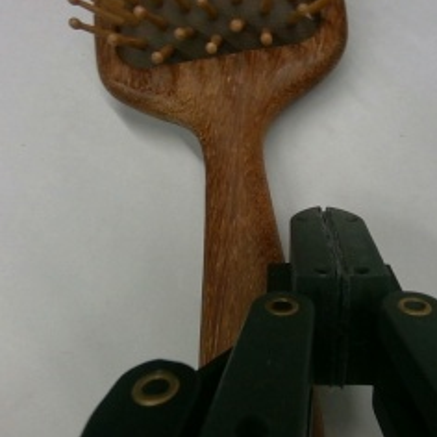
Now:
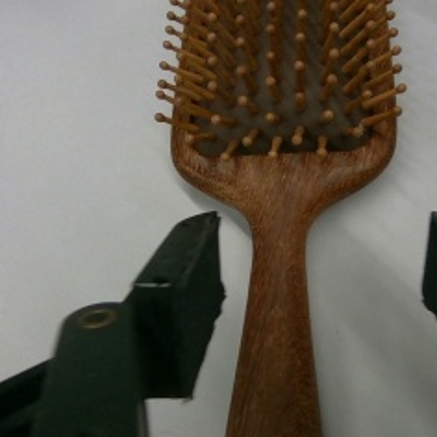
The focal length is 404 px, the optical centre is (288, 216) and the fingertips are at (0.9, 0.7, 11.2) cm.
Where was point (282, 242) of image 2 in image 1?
[236, 148]
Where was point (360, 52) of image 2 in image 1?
out of view
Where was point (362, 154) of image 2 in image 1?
[312, 45]
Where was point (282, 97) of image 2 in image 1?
out of view
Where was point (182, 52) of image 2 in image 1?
out of view
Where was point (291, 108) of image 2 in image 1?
out of view
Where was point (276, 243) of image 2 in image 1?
[229, 150]
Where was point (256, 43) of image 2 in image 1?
out of view
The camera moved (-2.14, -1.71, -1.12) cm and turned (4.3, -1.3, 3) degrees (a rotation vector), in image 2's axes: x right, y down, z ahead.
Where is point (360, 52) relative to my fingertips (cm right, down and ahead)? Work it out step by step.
Same point in image 1: out of view, so can't triangulate
Depth by eye ≈ 13.0 cm
Right of the camera = (x − centre x) × depth ÷ focal length = (360 − 288) × 13.0 ÷ 404 = 2.3 cm
Down from the camera = (y − centre y) × depth ÷ focal length = (52 − 216) × 13.0 ÷ 404 = -5.3 cm
Offset = (right, down, depth) − fingertips = (2.3, -5.3, 13.0) − (0.9, 0.7, 11.2) = (1.4, -6.0, 1.8) cm
Between the fingers? no
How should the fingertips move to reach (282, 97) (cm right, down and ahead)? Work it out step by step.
Same point in image 1: out of view, so can't triangulate
Depth by eye ≈ 14.3 cm
Right of the camera = (x − centre x) × depth ÷ focal length = (282 − 288) × 14.3 ÷ 404 = -0.2 cm
Down from the camera = (y − centre y) × depth ÷ focal length = (97 − 216) × 14.3 ÷ 404 = -4.2 cm
Offset = (right, down, depth) − fingertips = (-0.2, -4.2, 14.3) − (0.9, 0.7, 11.2) = (-1.1, -4.9, 3.1) cm
Between the fingers? no
